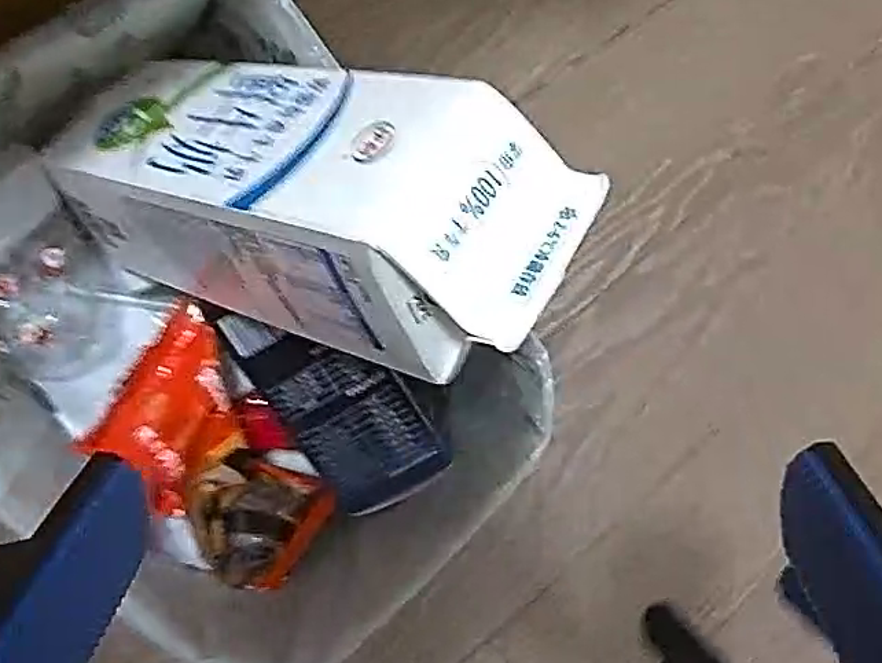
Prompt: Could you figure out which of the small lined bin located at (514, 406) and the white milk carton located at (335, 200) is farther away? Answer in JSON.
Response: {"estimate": "small lined bin"}

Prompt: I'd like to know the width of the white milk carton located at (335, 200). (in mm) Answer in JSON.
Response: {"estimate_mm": 98}

